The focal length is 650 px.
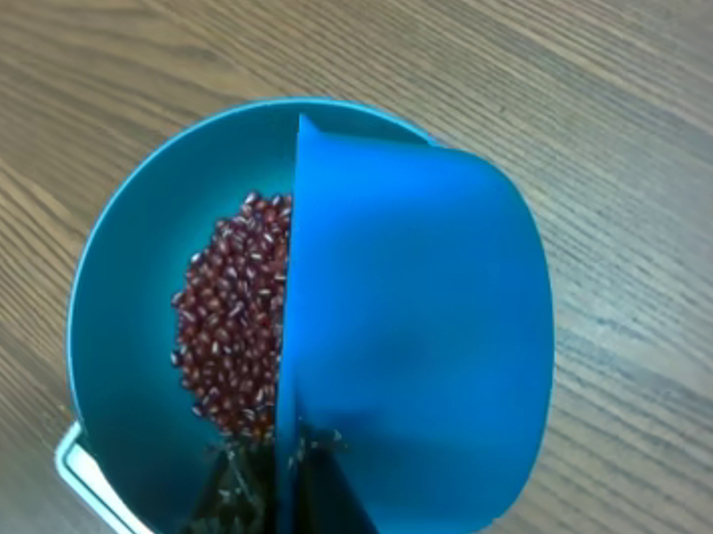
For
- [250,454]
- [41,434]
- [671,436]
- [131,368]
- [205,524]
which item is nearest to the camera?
[205,524]

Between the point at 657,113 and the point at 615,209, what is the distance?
0.051 meters

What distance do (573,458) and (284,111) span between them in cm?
20.2

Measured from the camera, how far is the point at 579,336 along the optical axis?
313 millimetres

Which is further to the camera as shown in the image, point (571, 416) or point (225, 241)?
point (571, 416)

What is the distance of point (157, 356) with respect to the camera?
278 mm

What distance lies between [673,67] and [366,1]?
154 mm

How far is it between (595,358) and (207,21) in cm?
26.5

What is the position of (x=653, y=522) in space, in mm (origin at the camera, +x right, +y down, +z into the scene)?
(128, 111, 302)

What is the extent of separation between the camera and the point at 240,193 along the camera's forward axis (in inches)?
10.96

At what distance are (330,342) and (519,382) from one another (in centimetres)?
3.3

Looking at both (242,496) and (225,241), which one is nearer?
(242,496)

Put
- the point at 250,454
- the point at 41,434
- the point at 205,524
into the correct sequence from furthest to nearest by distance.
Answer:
1. the point at 41,434
2. the point at 250,454
3. the point at 205,524

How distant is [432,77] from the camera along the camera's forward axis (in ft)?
1.094

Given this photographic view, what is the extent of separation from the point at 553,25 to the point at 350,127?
0.152m

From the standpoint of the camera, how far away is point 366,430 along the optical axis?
0.102 meters

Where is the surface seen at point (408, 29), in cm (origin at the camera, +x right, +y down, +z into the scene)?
(2.7, -12.4, 33.7)

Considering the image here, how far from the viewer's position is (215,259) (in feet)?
0.921

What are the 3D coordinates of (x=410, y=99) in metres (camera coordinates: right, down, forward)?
(0.027, -0.086, 0.333)

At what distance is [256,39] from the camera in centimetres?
34.7

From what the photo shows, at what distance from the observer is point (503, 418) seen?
0.359ft

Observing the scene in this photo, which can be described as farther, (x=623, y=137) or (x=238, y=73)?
(x=238, y=73)

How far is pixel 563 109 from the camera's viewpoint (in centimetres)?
32.4
